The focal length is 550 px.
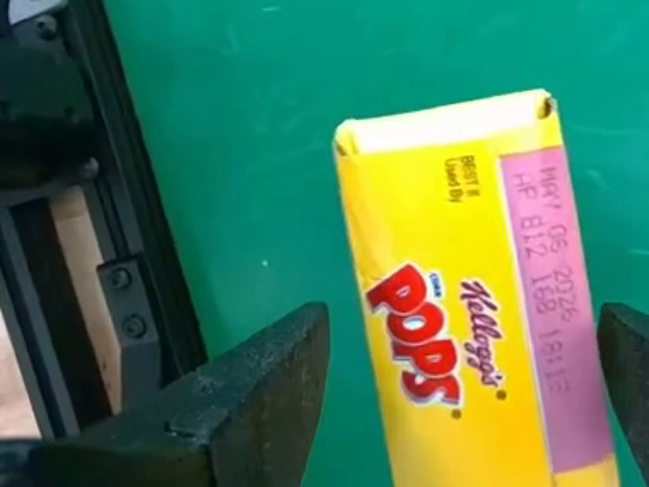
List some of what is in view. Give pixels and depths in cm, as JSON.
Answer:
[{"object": "yellow cereal box", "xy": [475, 303], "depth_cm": 9.5}]

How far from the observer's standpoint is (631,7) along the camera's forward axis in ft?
0.60

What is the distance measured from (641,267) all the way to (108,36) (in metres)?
0.23

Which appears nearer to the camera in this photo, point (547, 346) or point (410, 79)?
point (547, 346)

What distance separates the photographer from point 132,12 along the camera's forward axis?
0.24 metres

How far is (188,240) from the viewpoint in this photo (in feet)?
0.81

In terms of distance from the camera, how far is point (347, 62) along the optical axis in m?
0.22

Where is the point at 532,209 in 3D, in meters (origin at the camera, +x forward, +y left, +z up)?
(0.091, -0.036, 0.006)

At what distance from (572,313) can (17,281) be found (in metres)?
0.23

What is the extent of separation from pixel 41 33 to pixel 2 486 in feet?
0.75

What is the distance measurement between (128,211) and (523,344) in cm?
17.6

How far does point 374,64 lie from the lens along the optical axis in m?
0.21

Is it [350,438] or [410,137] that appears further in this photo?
[350,438]

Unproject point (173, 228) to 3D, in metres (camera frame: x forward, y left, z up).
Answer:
(0.247, 0.062, 0.007)

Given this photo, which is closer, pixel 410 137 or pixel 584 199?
pixel 410 137

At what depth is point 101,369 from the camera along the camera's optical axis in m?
0.25

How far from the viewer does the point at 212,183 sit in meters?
0.24

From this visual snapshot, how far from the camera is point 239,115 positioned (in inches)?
9.12
